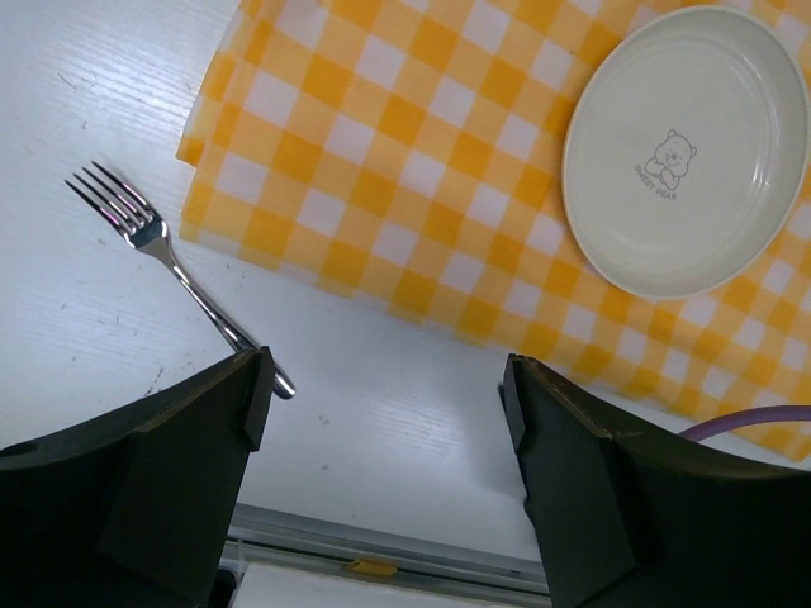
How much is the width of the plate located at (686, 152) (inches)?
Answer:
7.7 inches.
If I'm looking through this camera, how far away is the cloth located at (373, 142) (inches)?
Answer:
12.5 inches.
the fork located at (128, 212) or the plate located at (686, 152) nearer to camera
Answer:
The fork.
